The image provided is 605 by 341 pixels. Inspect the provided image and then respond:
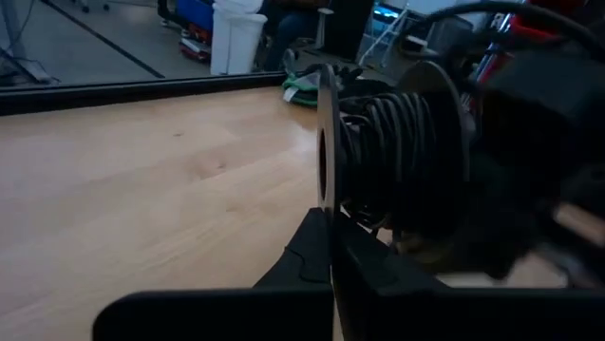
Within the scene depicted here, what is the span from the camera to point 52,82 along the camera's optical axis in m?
1.928

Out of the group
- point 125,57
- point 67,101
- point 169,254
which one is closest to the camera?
point 169,254

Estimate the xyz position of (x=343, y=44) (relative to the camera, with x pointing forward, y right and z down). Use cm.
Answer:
(342.5, 45.5, -140.7)

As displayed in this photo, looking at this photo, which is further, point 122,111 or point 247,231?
point 122,111

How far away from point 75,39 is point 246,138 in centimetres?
322.4

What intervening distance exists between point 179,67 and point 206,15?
577mm

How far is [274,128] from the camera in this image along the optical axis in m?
0.410

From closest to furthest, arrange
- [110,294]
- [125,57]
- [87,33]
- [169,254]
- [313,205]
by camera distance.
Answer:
[110,294], [169,254], [313,205], [125,57], [87,33]

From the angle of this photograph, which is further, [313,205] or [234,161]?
[234,161]

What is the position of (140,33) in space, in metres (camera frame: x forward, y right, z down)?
(3.324, -1.762, -1.483)

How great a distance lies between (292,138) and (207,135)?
0.108m

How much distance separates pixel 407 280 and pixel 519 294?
0.086ft

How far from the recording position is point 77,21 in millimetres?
3106

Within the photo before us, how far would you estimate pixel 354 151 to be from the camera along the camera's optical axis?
0.108m

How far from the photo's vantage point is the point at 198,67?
290.0cm

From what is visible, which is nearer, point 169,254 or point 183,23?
point 169,254

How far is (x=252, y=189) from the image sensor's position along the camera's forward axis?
289mm

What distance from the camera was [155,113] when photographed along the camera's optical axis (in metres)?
0.360

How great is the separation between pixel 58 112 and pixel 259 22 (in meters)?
2.506

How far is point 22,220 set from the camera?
197mm

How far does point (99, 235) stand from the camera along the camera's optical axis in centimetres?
20.3

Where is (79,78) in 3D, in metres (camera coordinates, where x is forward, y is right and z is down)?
(2.093, -1.527, -0.630)

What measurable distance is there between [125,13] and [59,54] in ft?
6.136
